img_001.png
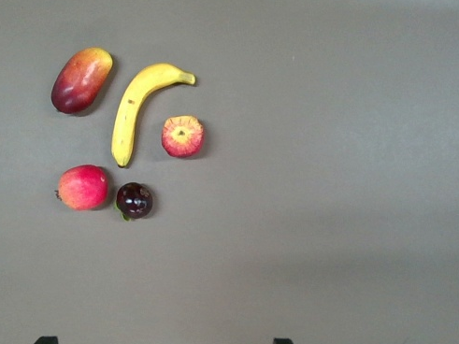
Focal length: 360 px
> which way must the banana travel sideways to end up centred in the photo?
right
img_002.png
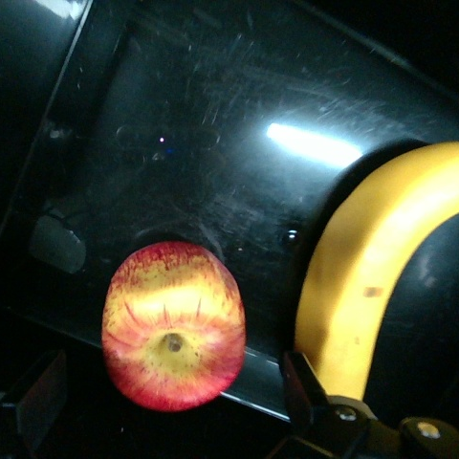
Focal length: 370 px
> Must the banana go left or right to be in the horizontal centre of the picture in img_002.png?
left
